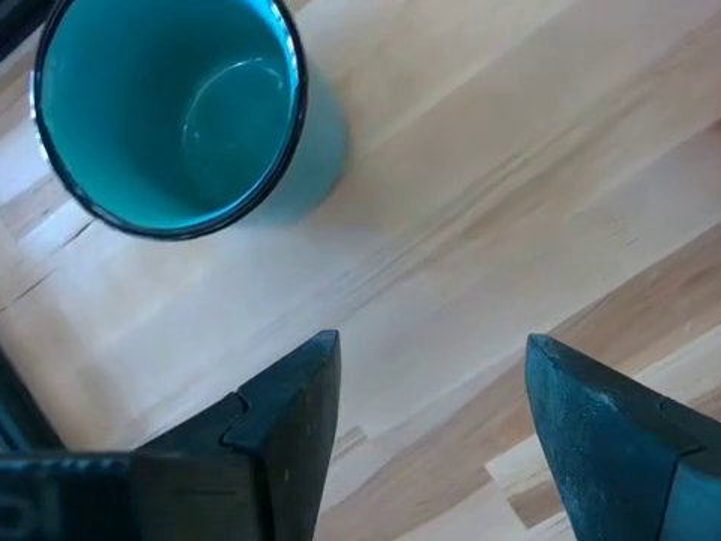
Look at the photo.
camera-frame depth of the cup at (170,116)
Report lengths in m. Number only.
0.265

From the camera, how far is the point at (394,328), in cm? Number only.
27.4

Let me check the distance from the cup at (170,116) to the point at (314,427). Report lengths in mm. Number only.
230

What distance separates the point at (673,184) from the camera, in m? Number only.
0.238

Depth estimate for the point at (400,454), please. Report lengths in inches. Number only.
10.9

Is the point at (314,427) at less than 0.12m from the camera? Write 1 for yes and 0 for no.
1

